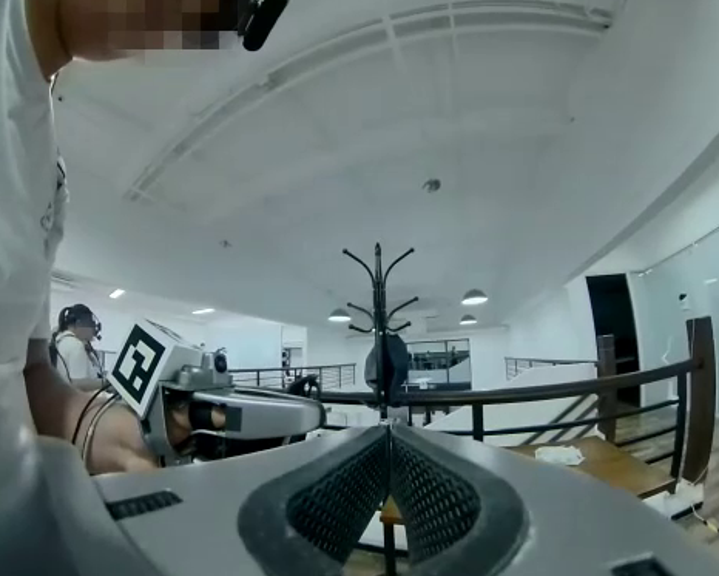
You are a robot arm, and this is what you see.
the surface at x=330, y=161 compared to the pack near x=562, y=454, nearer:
The pack near x=562, y=454.
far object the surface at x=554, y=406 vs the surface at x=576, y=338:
The surface at x=576, y=338.
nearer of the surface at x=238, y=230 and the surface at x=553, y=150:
The surface at x=553, y=150.
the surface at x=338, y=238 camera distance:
4.39 metres.
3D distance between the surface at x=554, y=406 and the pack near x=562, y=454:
1.97 metres.
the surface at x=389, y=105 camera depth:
2.12 metres.
